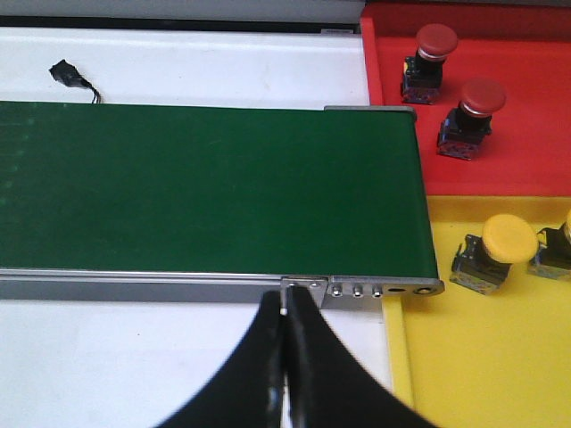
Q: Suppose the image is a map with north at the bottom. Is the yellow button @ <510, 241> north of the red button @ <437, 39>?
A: Yes
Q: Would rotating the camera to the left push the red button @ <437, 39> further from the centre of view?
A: Yes
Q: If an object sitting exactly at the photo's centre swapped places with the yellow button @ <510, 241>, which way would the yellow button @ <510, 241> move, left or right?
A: Left
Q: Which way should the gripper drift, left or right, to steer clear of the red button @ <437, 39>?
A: Left
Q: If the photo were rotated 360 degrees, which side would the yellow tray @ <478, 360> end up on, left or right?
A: Right
